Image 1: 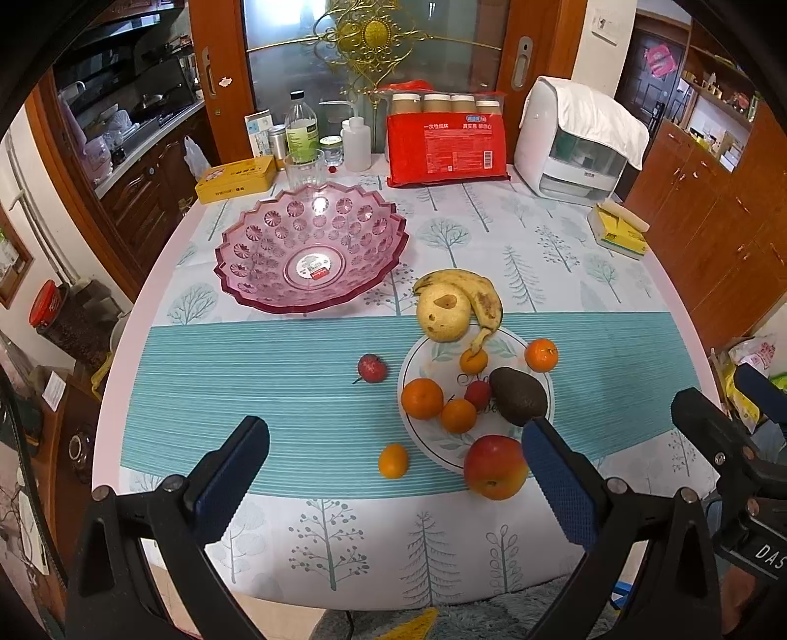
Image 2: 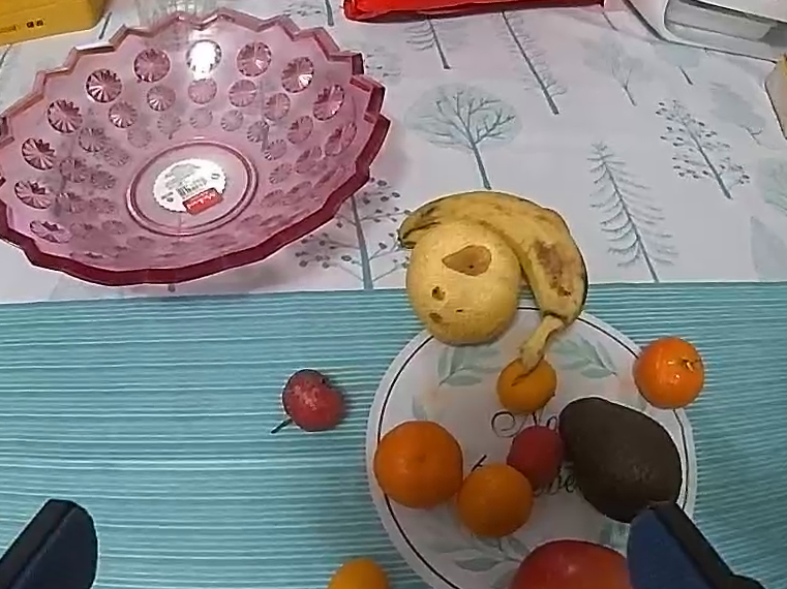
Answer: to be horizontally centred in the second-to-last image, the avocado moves left.
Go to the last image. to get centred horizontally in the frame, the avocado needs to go left.
